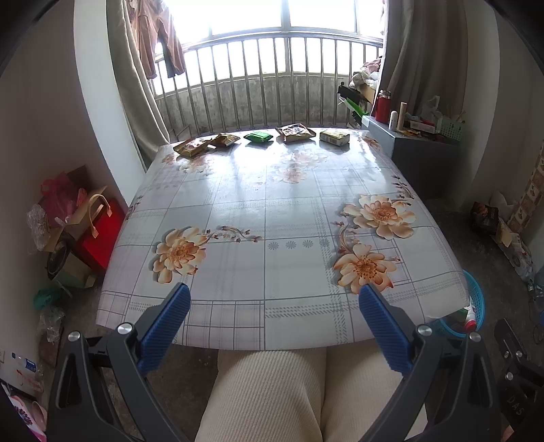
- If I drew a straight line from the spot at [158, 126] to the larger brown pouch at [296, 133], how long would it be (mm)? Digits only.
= 1093
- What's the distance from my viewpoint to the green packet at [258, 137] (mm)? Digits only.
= 549
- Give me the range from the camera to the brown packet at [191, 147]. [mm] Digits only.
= 560
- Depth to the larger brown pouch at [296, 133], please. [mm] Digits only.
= 553
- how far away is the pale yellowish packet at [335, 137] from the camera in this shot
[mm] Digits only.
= 507
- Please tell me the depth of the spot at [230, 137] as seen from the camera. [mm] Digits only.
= 560
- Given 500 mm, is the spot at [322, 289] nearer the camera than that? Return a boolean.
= true
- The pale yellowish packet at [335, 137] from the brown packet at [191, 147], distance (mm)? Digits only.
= 414
